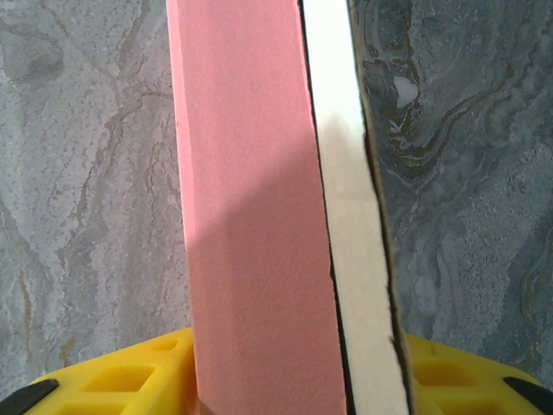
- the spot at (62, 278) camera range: 0.17 meters.
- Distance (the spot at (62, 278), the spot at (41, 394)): 0.13 meters.
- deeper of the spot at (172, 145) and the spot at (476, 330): The spot at (476, 330).
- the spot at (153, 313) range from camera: 0.18 meters.
